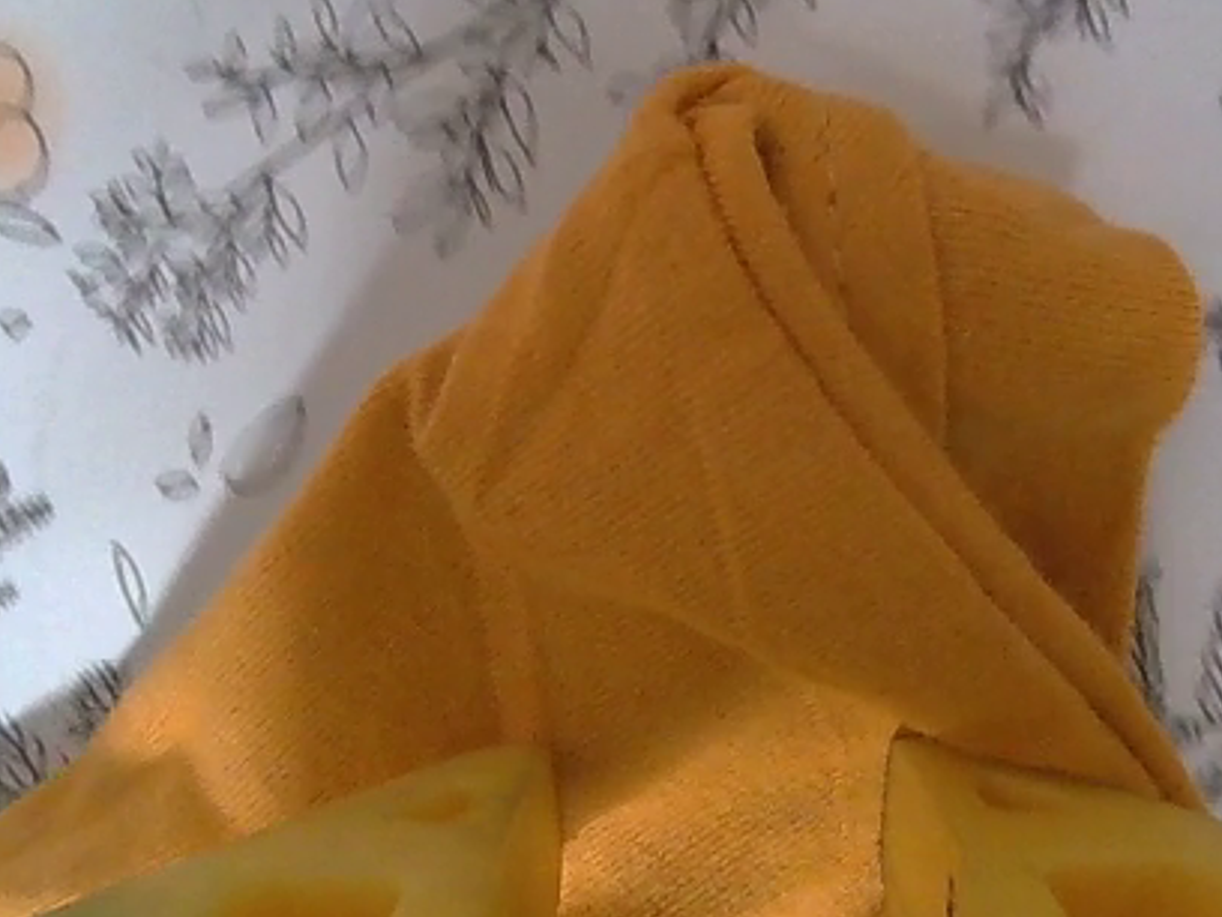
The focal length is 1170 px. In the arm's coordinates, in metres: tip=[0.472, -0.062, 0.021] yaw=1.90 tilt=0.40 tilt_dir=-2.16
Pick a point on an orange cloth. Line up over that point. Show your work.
Orange cloth: pixel (768, 483)
Going straight down, the gripper lands at: (729, 787)
Error right in the picture ≈ 0.005 m
Error up in the picture ≈ 0.027 m
Picture right, in the arm's axes = (cos(yaw), sin(yaw)) = (cos(1.90), sin(1.90)) = (-0.323, 0.946)
Picture up, in the arm's axes = (-sin(yaw), cos(yaw)) = (-0.946, -0.323)
Move = error right · picture right + error up · picture up = 0.005 · (-0.323, 0.946) + 0.027 · (-0.946, -0.323) = (-0.027, -0.004) m
Target = tip + move = (0.472, -0.062) + (-0.027, -0.004) = (0.445, -0.066) m
Distance to move = √((-0.027)² + (-0.004)²) = 0.027 m
Lined up before moving (within 0.02 m)? 0.027 ≥ 0.02, so no
